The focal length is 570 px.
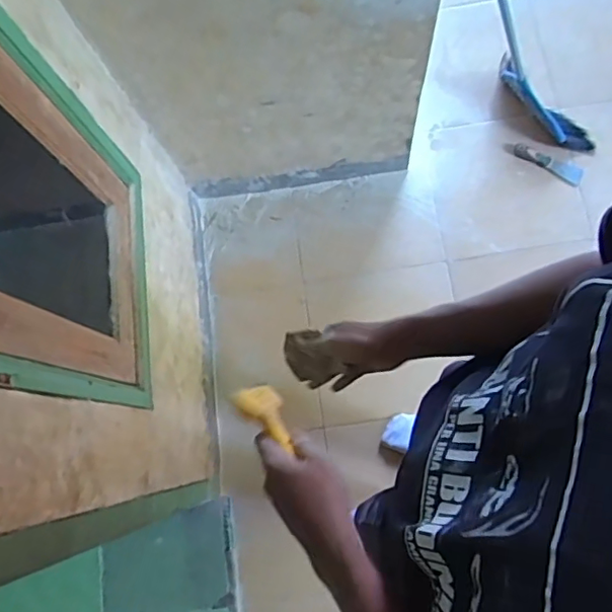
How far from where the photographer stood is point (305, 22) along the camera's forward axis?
101.7 centimetres

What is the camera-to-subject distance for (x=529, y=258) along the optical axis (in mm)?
1533

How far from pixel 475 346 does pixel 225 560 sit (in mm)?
1124

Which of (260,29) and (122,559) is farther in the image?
(122,559)

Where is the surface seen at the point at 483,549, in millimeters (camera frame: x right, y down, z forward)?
(96, 132, 309)

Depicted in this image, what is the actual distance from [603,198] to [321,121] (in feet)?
2.613

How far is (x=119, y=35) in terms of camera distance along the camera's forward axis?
101.4 centimetres

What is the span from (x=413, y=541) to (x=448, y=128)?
146.4 cm

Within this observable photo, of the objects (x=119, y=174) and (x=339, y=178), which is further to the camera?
(x=339, y=178)

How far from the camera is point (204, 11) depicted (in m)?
0.975

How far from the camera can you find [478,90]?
65.76 inches

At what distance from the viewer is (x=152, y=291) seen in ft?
3.921

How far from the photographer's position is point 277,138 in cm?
139.6

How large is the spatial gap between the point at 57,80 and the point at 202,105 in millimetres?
401

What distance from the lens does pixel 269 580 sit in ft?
4.743

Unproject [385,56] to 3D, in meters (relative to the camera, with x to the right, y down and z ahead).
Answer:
(0.159, -0.500, 1.146)

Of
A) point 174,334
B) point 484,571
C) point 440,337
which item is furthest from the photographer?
point 174,334

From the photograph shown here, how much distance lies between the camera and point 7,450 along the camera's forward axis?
611mm

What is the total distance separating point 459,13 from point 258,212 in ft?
2.840

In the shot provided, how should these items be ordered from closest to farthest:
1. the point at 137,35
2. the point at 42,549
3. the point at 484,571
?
1. the point at 484,571
2. the point at 42,549
3. the point at 137,35

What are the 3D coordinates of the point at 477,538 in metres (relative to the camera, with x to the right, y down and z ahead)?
(0.095, 0.128, 0.316)

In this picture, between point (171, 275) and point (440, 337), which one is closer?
point (440, 337)

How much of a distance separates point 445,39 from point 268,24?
2.936ft
